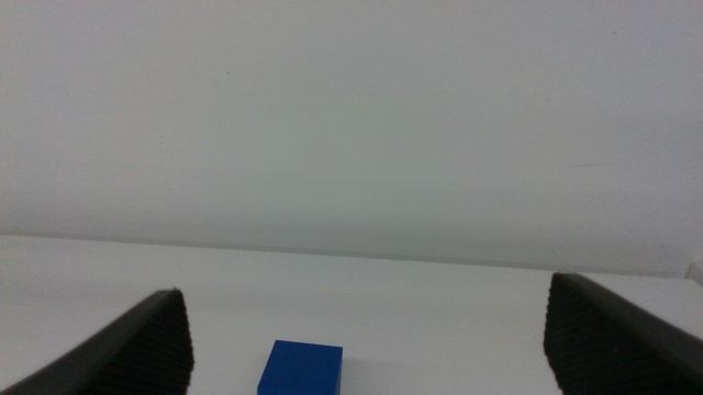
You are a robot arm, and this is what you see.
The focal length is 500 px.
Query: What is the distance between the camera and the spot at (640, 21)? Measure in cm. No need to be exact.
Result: Approximately 55 cm.
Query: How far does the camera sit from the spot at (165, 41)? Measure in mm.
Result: Estimated at 563 mm.
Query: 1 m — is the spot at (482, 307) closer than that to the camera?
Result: yes
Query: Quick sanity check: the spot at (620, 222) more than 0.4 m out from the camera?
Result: yes
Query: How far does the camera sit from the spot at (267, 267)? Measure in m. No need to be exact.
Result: Somewhere near 0.58 m.
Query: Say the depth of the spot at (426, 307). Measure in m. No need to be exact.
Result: Approximately 0.52 m.
